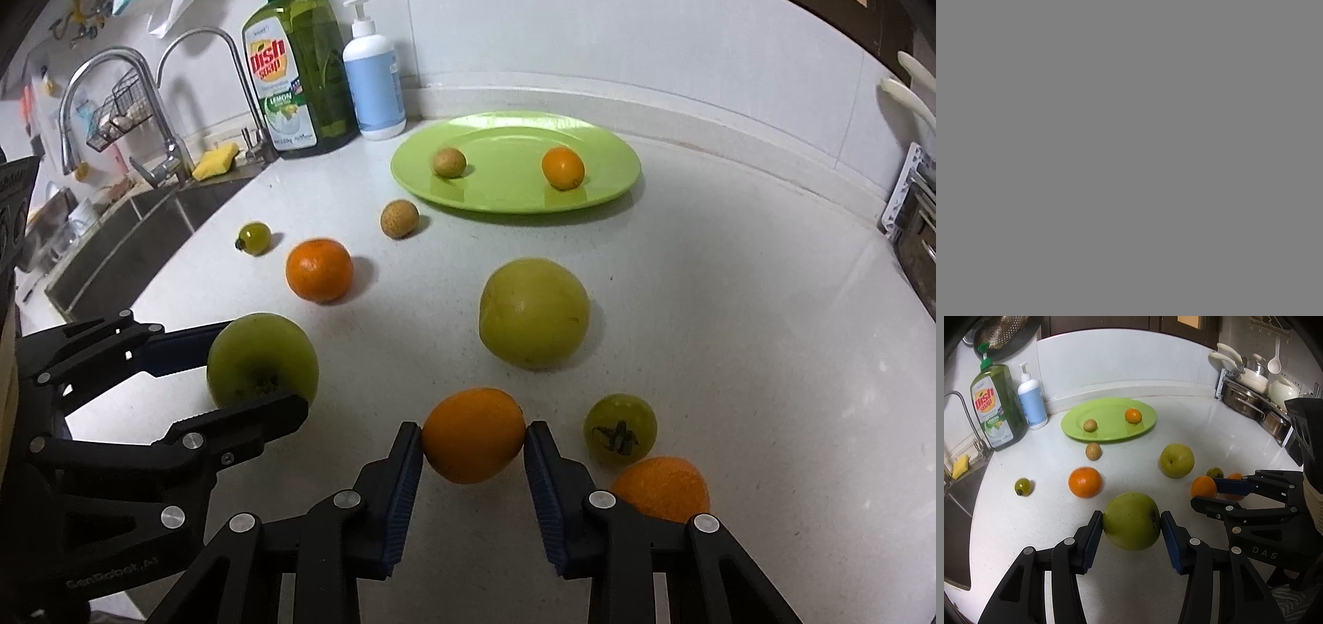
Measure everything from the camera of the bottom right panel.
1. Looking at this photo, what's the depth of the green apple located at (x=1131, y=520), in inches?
Around 3.8 in
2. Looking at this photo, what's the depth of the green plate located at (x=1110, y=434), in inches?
Around 10.5 in
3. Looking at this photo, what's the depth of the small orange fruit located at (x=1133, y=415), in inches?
Around 11.3 in
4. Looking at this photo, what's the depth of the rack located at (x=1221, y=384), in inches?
Around 18.8 in
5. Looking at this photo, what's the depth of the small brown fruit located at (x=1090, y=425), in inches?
Around 10.5 in
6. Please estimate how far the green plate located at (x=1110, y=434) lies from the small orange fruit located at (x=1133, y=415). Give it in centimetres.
Around 6.7 cm
